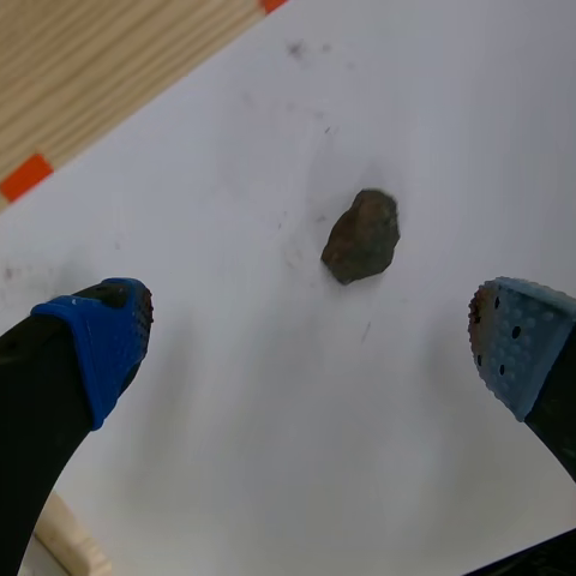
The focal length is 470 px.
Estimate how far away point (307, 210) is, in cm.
15.0
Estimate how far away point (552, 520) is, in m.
0.18
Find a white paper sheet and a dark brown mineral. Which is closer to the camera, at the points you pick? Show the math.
White paper sheet: pixel (309, 426), depth ~ 17.1 cm
Dark brown mineral: pixel (363, 240), depth ~ 13.3 cm
Depths: 13.3 < 17.1
Closer to the camera: dark brown mineral
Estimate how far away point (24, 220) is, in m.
0.16
